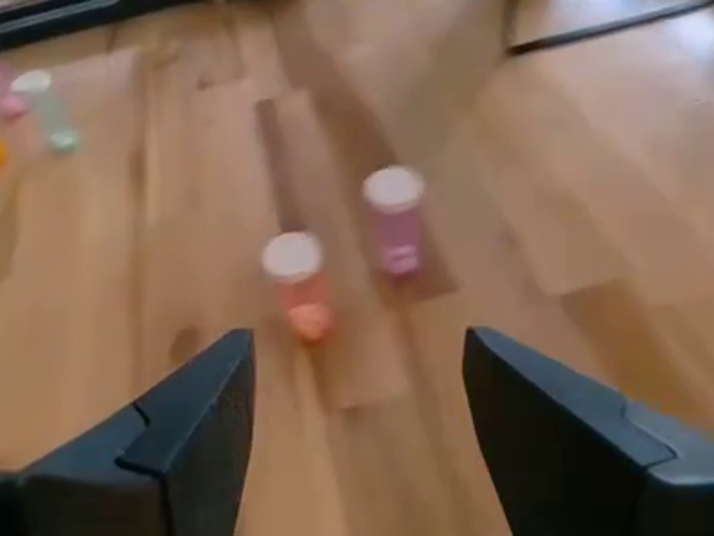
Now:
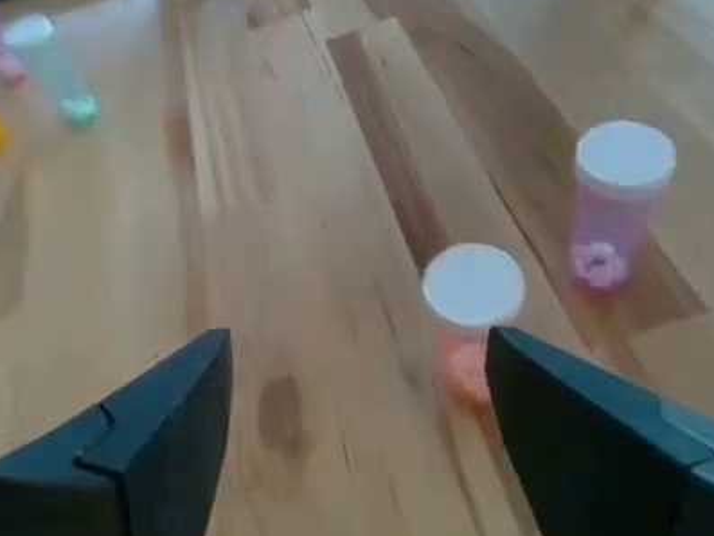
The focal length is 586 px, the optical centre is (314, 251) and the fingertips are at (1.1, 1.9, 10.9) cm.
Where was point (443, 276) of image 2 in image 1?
[275, 251]
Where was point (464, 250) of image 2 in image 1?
[290, 237]
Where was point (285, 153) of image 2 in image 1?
[212, 181]
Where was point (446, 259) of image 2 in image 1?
[275, 244]
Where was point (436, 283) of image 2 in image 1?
[269, 259]
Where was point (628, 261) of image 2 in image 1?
[417, 258]
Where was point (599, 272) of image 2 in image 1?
[398, 265]
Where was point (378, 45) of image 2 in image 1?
[290, 109]
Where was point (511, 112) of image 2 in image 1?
[369, 162]
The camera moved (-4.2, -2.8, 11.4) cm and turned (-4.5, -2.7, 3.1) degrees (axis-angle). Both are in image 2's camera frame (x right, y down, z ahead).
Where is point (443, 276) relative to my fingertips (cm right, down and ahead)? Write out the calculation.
Same point in image 1: (275, 251)
Lens distortion: small
Corrected for the turn = (275, 251) rotated by (4.5, 2.7, -3.1) degrees = (301, 206)
Shift in x = 301 - 443 = -142 px
Pixels from centre = 301 - 314 = -13 px
Depth = (focal length * move right - pixels from centre * move ahead) / shift = (586 * (-4.2) - (-13) * 11.4) / (-142) = (-2461.2 - (-148.2)) / (-142) = -2313 / (-142) = 16.3 cm
Right of the camera = (x - centre x) * depth / focal length = (443 - 314) * 16.3 / 586 = 3.6 cm
Down from the camera = (y - centre y) * depth / focal length = (276 - 251) * 16.3 / 586 = 0.7 cm
Offset = (right, down, depth) - fingertips = (3.6, 0.7, 16.3) - (1.1, 1.9, 10.9) = (2.5, -1.2, 5.4) cm
If I closed now, would that point be between the fingertips? no
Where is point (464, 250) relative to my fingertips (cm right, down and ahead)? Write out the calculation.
Same point in image 1: (290, 237)
Lens distortion: small
Corrected for the turn = (290, 237) rotated by (4.5, 2.7, -3.1) degrees = (316, 191)
Shift in x = 316 - 464 = -148 px
Pixels from centre = 316 - 314 = 2 px
Depth = (focal length * move right - pixels from centre * move ahead) / shift = (586 * (-4.2) - 2 * 11.4) / (-148) = (-2461.2 - 22.8) / (-148) = -2484 / (-148) = 16.8 cm
Right of the camera = (x - centre x) * depth / focal length = (464 - 314) * 16.8 / 586 = 4.3 cm
Down from the camera = (y - centre y) * depth / focal length = (250 - 251) * 16.8 / 586 = 0.0 cm
Offset = (right, down, depth) - fingertips = (4.3, 0.0, 16.8) - (1.1, 1.9, 10.9) = (3.2, -1.9, 5.9) cm
If I closed now, would that point be between the fingertips? no
